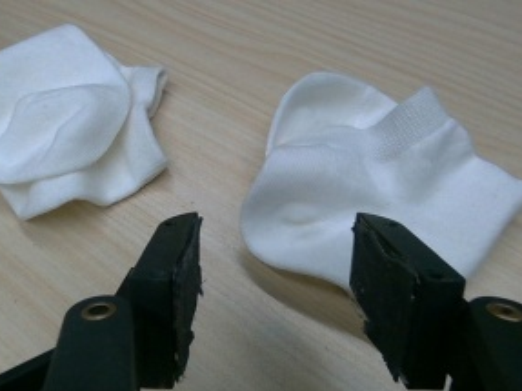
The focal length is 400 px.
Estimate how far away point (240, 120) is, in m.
0.183
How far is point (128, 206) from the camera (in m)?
0.157
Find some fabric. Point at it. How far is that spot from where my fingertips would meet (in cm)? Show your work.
Where the fingertips would meet: pixel (272, 241), depth ≈ 11.2 cm
Fabric: pixel (371, 155), depth ≈ 14.9 cm
Forward = object depth - fingertip depth = 14.9 - 11.2 = 3.7 cm
Right of the fingertips ≈ 4.0 cm
Down from the fingertips ≈ -3.0 cm
Straight-line distance = sqrt(forward^2 + right^2 + down^2) = sqrt(3.7^2 + 4.0^2 + (-3.0)^2) = 6.2 cm
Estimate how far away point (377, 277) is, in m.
0.079
